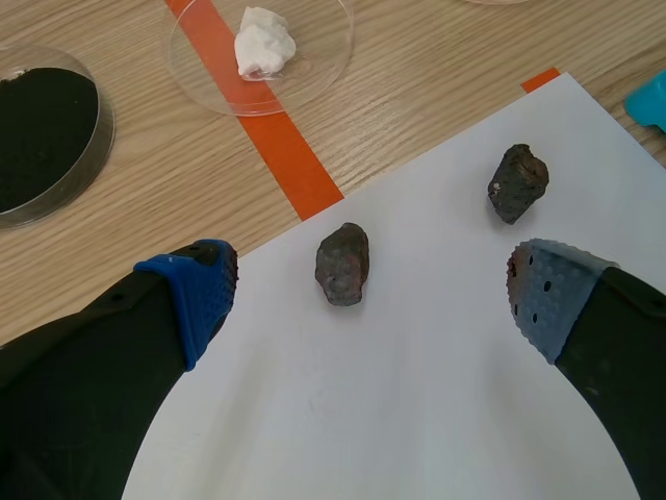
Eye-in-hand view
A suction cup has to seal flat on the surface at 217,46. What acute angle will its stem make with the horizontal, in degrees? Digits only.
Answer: 90
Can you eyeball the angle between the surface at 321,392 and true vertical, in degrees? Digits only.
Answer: 89
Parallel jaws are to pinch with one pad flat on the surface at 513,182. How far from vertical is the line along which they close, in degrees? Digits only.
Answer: 59
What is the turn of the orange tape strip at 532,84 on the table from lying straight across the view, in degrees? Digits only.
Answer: 29
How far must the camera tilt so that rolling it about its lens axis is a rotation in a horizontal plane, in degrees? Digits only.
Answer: 20
